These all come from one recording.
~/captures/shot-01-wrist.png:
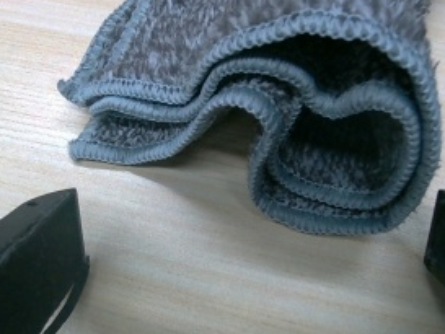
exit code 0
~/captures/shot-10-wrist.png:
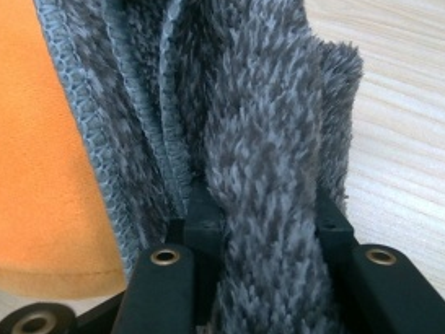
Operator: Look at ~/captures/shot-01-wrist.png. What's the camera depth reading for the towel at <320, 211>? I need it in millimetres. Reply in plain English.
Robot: The towel at <320, 211> is at a depth of 86 mm.
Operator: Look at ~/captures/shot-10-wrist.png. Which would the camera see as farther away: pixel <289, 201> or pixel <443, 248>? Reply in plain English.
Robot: Depth comparison of pixel <289, 201> and pixel <443, 248>: the farther is pixel <443, 248>.
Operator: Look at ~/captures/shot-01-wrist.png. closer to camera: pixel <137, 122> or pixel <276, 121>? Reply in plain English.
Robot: Between pixel <137, 122> and pixel <276, 121>, the one closer to the camera is pixel <276, 121>.
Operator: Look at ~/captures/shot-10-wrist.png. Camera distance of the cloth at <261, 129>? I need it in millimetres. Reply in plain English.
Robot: Relative to the camera, the cloth at <261, 129> sits at a depth of 77 mm.
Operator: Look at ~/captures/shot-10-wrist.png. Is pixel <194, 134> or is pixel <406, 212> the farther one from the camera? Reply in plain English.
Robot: Measured from the camera, the farther of pixel <194, 134> and pixel <406, 212> is pixel <406, 212>.
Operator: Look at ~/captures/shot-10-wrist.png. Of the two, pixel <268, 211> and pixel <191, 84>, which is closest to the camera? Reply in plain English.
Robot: Comparing how far pixel <268, 211> and pixel <191, 84> are from the camera, the nearer is pixel <268, 211>.
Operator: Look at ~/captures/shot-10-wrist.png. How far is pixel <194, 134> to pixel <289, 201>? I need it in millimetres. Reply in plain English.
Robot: The vector from pixel <194, 134> to pixel <289, 201> has a length of 34 mm.
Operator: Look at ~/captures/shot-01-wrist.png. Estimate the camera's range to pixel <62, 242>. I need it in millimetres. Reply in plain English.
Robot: The photo places pixel <62, 242> at a depth of 73 mm.
